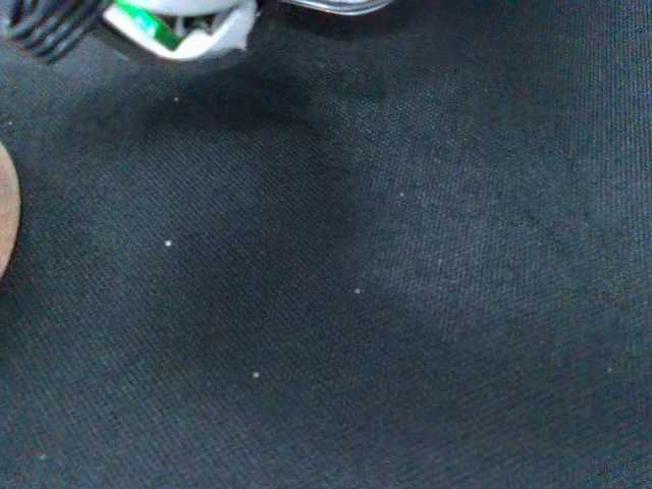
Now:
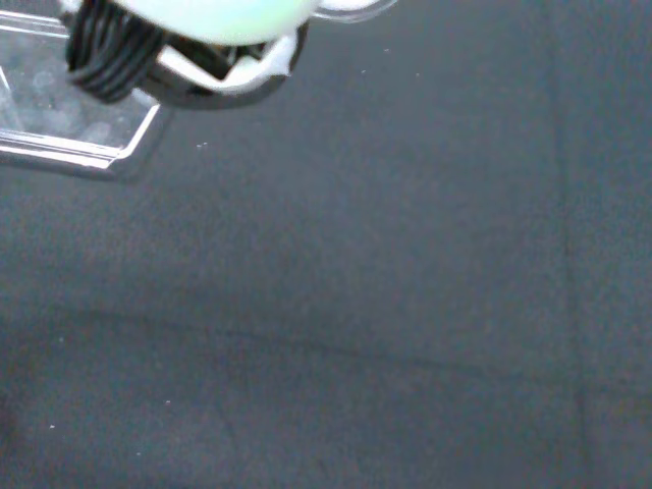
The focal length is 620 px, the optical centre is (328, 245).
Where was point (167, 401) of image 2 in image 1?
[397, 194]
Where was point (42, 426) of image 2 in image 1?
[149, 241]
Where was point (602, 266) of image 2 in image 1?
out of view
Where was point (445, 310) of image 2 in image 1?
out of view
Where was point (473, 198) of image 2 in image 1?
out of view
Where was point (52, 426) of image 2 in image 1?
[169, 241]
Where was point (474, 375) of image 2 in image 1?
out of view
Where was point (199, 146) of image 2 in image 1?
out of view
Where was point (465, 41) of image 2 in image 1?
out of view
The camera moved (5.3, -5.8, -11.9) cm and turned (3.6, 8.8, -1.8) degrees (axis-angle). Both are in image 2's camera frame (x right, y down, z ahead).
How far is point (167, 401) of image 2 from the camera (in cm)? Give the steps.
Match in image 1: (397, 194)
Lens distortion: small
Corrected for the turn = (397, 194) rotated by (-3.6, -8.8, 1.8) degrees = (302, 234)
Shift in y = 234 − 401 = -167 px
Pixels from centre = 234 − 245 = -11 px
Depth = (focal length × move down − pixels from centre × move ahead) / shift = (620 × (-5.8) − (-11) × (-11.9)) / (-167) = (-3596 − 130.9) / (-167) = -3726.9 / (-167) = 22.3 cm
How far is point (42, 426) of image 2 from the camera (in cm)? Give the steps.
Match in image 1: (149, 241)
Lens distortion: small
Corrected for the turn = (149, 241) rotated by (-3.6, -8.8, 1.8) degrees = (39, 273)
Shift in y = 273 − 426 = -153 px
Pixels from centre = 273 − 245 = 28 px
Depth = (focal length × move down − pixels from centre × move ahead) / shift = (620 × (-5.8) − 28 × (-11.9)) / (-153) = (-3596 − (-333.2)) / (-153) = -3262.8 / (-153) = 21.3 cm
